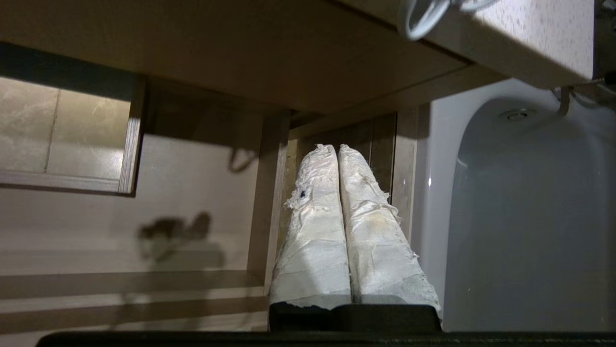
1. Distance of the spot at (233, 123) from the lens (cm)?
About 68.8 cm
2. Find the distance between the spot at (443, 273) and the camera. In cm, please.
About 50.7 cm
3. between the spot at (586, 127) and the spot at (155, 180) which is further from camera
The spot at (586, 127)
4. how far away is the spot at (278, 122) from the spot at (586, 127)
In cm, please.
About 75.0 cm
5. Farther one, the spot at (278, 122) or the spot at (415, 217)?
The spot at (278, 122)
6. Depth to the spot at (549, 77), please. In cm, please.
About 26.9 cm
7. Between the spot at (549, 77) and the spot at (415, 217), what's the distance (cm)?
About 28.1 cm
